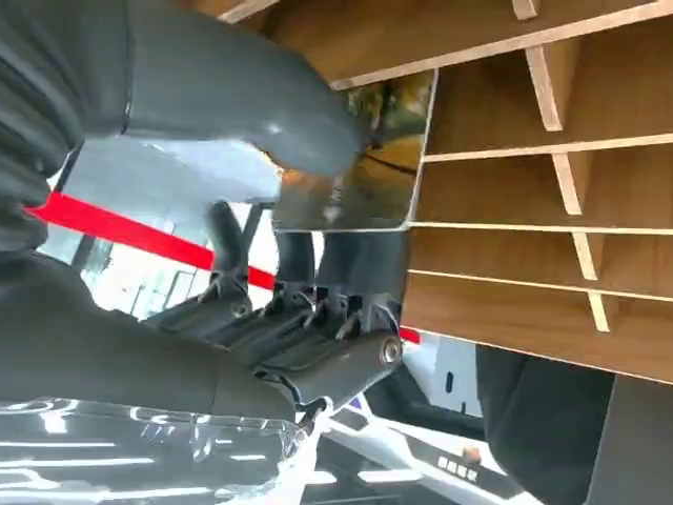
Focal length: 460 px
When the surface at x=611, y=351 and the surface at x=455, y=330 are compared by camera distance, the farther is the surface at x=455, y=330.
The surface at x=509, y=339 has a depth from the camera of 138 mm.
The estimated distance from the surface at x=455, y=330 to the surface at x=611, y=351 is 47 mm.
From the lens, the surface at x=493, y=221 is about 110 mm away.
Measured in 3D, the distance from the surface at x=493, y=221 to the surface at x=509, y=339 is 47 mm.
